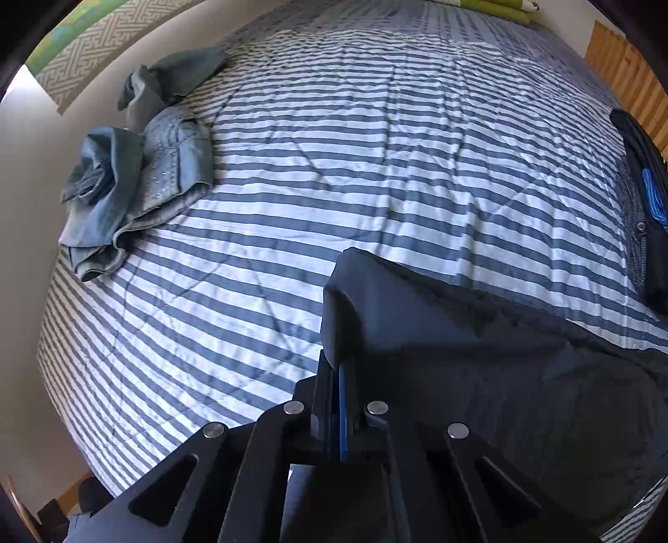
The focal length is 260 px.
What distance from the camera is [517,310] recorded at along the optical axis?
0.530 ft

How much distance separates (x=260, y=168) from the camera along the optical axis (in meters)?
0.269

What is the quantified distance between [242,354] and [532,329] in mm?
246

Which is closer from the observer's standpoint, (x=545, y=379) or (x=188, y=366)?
(x=545, y=379)

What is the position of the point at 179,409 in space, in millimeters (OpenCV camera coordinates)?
(-159, 124, 208)

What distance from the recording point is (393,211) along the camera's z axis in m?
0.222

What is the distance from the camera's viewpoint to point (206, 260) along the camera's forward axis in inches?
9.84

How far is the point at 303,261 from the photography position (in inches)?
8.95

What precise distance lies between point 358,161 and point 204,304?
216 mm

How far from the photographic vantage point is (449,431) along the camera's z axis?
62mm

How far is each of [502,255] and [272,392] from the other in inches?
9.25

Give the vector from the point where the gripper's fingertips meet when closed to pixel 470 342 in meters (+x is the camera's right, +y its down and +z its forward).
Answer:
(0.088, -0.001, 0.021)

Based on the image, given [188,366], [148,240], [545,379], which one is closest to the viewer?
[545,379]

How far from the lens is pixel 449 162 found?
0.227 m

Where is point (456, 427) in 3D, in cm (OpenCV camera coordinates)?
(3.7, 4.2, 6.3)

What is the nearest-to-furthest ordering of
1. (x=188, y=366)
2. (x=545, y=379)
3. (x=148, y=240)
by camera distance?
(x=545, y=379) → (x=188, y=366) → (x=148, y=240)

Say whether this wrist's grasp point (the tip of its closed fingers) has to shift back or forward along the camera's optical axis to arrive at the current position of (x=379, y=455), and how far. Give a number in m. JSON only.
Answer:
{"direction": "back", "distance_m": 0.069}

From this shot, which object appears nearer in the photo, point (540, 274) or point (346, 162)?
point (540, 274)

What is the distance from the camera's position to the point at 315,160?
10.11 inches

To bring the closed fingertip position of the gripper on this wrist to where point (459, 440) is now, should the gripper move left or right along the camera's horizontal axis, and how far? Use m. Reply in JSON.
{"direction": "right", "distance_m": 0.034}

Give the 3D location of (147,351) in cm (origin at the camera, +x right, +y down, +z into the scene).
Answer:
(-21.7, 7.2, 23.5)

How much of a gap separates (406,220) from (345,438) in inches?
7.63

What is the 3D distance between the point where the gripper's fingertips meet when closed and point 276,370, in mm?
98

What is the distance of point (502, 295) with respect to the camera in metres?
0.187

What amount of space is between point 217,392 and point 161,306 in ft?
0.401

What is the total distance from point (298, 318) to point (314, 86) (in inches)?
13.44
